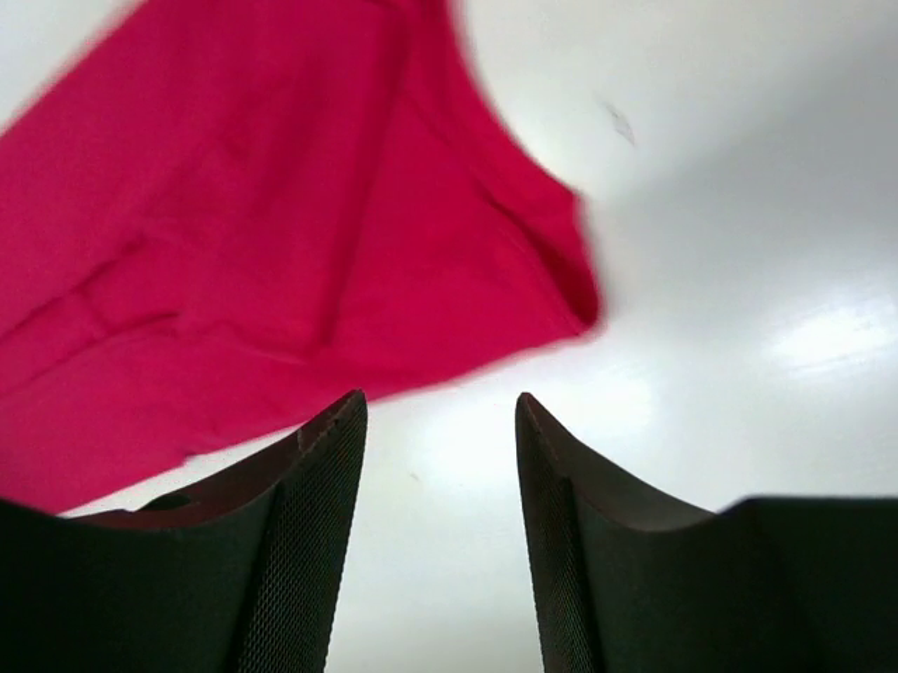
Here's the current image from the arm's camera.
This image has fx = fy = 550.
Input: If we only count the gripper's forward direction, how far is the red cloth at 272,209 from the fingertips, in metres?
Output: roughly 0.159 metres
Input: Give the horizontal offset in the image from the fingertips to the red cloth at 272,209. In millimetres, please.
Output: 97 millimetres to the left
